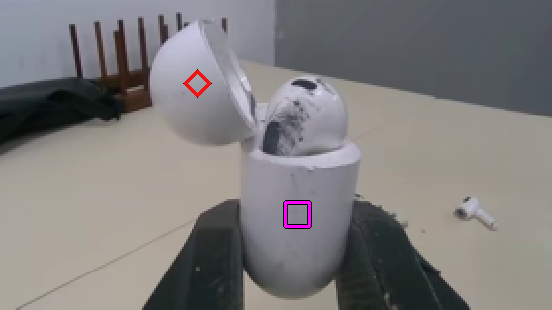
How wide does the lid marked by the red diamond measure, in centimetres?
1.6

